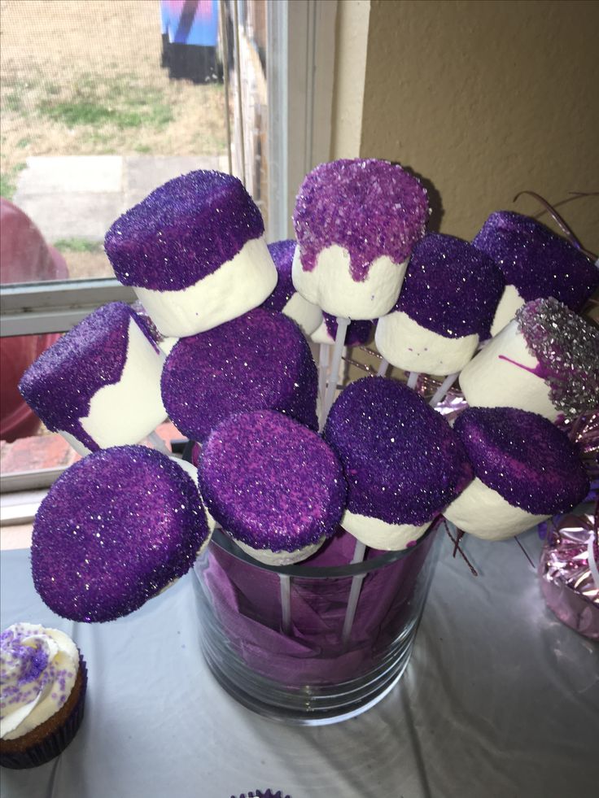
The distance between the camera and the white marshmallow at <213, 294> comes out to 34.7 centimeters.
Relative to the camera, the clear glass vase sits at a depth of 41.2 centimeters.
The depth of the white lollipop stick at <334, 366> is 40.7 centimeters.
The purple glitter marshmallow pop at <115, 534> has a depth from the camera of 32.3 centimeters.
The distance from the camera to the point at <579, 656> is 49.1 centimeters.
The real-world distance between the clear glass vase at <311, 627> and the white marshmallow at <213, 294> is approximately 15.9 centimeters.
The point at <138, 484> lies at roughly 32.9 centimeters from the camera.
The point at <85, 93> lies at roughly 54.5 centimeters from the camera.
